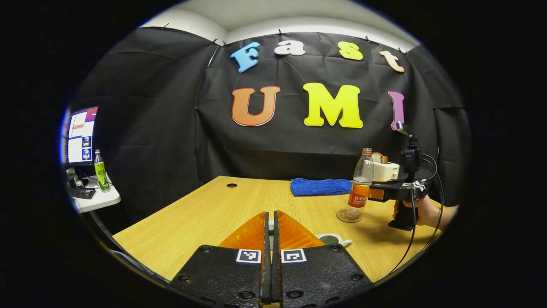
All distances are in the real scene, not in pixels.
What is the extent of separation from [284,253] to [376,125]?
0.844m

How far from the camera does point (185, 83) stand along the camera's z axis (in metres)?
0.625

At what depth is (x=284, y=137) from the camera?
0.722 m

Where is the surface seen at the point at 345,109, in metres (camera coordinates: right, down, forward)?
(0.396, -0.279, 0.652)

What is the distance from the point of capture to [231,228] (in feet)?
0.948

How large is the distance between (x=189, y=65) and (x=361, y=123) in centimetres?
116.2

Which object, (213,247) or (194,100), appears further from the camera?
(194,100)

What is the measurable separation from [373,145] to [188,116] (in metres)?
1.113

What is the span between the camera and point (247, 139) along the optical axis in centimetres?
75.1

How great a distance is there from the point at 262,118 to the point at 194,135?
44.2 cm

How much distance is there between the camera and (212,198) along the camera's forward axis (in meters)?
0.455

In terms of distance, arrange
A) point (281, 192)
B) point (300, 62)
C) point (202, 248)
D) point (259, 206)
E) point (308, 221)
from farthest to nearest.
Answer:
point (300, 62) > point (281, 192) > point (259, 206) > point (308, 221) > point (202, 248)

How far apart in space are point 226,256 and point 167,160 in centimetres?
77.5

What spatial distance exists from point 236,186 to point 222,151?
0.967ft

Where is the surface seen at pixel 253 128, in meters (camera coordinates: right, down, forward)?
(-0.114, -0.161, 0.755)

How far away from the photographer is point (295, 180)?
65.6 centimetres

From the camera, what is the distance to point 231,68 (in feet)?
2.598

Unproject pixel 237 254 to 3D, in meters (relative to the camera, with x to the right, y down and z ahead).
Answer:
(-0.022, 0.069, 0.060)

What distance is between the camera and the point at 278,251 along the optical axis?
0.072 meters

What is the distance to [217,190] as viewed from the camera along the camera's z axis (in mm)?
536

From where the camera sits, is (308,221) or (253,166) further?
(253,166)

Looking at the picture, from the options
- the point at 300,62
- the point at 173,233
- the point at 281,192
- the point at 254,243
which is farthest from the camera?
the point at 300,62

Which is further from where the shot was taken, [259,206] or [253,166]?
[253,166]
